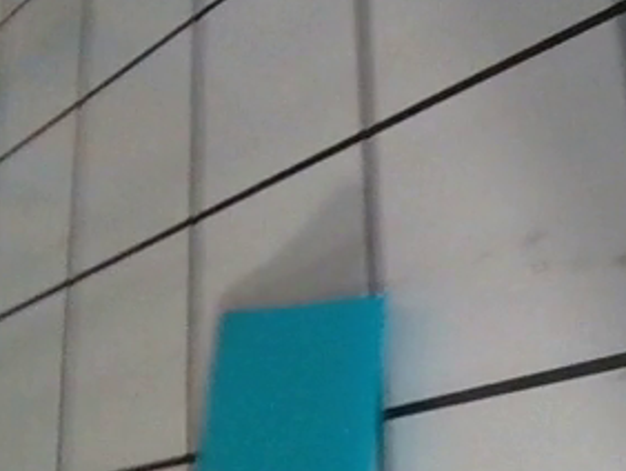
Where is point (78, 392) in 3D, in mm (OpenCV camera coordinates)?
(-107, 73, 414)

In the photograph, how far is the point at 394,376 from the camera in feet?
0.898

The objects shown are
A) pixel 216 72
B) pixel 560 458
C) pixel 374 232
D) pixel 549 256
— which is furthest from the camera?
pixel 216 72

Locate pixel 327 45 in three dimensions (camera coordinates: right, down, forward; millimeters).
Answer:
(6, -71, 341)

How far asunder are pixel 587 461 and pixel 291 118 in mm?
182

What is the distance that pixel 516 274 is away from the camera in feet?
0.819

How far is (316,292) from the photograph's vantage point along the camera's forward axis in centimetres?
31.0

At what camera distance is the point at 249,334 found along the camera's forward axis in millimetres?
329

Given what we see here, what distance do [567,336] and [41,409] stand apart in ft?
0.953

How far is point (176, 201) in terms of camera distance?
0.391m

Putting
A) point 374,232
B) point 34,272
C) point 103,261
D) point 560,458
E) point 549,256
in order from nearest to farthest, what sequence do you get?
point 560,458 < point 549,256 < point 374,232 < point 103,261 < point 34,272

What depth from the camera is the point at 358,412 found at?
28.0 centimetres

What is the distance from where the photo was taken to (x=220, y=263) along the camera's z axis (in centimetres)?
35.7

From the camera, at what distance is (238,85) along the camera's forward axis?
0.378 meters

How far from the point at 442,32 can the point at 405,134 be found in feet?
0.118

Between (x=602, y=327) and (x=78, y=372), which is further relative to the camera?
(x=78, y=372)

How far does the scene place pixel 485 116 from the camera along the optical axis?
0.274m

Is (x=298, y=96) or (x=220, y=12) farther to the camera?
(x=220, y=12)

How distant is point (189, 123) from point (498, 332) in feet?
0.652

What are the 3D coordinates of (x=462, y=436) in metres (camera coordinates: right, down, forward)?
(0.043, 0.058, 0.248)

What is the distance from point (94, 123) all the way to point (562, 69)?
0.278 metres

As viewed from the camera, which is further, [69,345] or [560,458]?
[69,345]

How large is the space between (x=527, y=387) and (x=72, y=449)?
0.244 m
